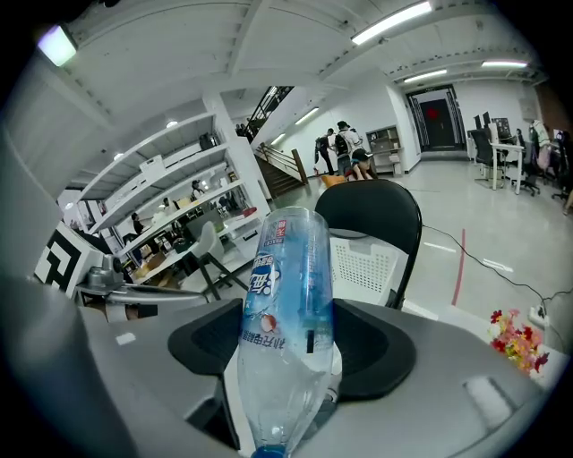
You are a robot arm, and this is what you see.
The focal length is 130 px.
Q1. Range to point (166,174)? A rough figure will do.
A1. ~1014 mm

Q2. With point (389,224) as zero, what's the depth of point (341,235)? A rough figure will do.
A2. ~1131 mm

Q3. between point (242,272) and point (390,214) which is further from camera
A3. point (242,272)

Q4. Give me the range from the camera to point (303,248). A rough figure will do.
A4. ~90 mm

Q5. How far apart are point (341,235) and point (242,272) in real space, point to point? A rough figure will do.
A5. ~1311 mm

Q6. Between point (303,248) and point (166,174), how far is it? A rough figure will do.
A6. ~1623 mm

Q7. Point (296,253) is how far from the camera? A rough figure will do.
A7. ~87 mm

